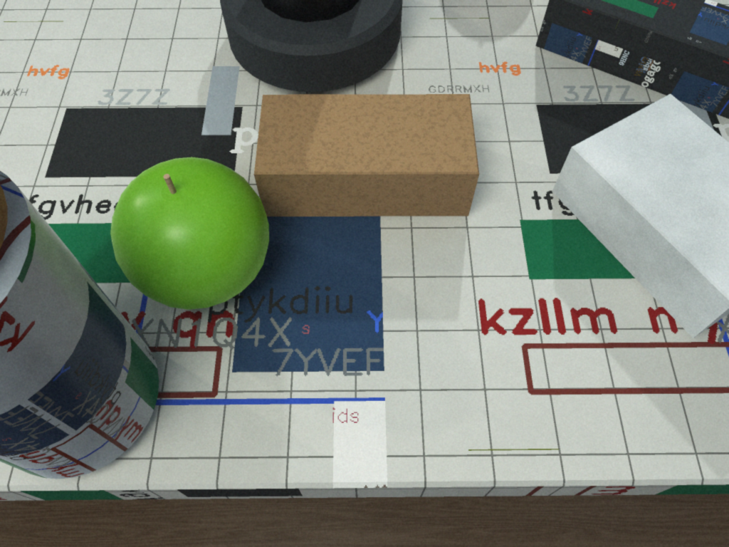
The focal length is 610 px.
Along the camera's viewing axis, the box at (366,155) is 30 cm out.
The depth of the surface at (213,275) is 26 cm.
The z-distance from the camera to the surface at (90,355) is 21 cm.
The surface at (170,43) appears at a camera distance of 39 cm.
Taking depth into account, the box at (366,155) and the surface at (432,522) are 79 cm apart.
The surface at (90,355) lies at a distance from the surface at (46,243) of about 5 cm.
Along the camera's viewing axis, the surface at (432,522) is 95 cm out.
The distance between the lens and the surface at (46,243) is 18 cm.
